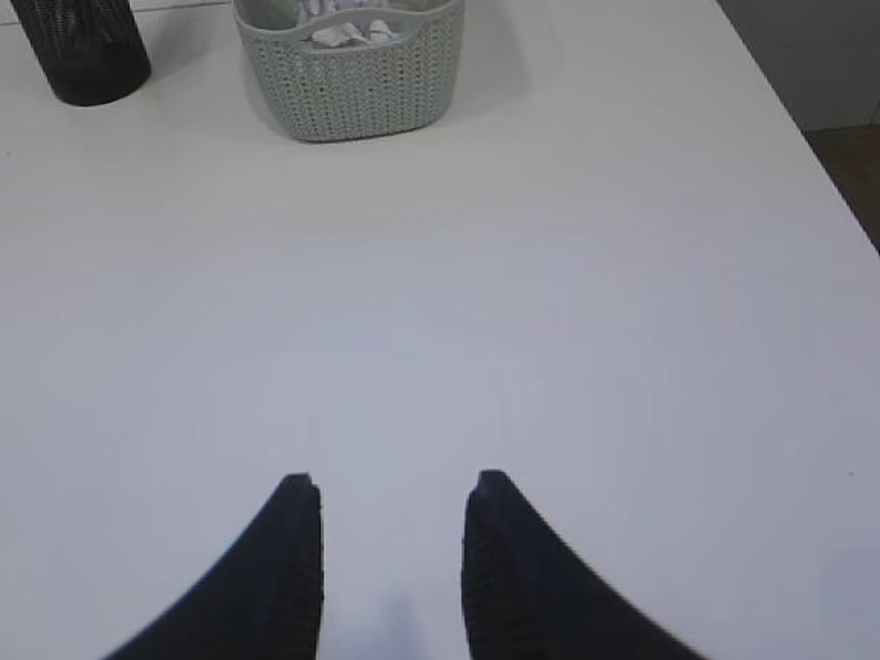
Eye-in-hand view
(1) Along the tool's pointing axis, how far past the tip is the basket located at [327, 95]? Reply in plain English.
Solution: I'd say 16.3 in.
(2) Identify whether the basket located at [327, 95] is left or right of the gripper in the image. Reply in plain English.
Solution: Looks like left.
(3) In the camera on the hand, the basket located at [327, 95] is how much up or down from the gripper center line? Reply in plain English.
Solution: Estimate: 0.6 in up.
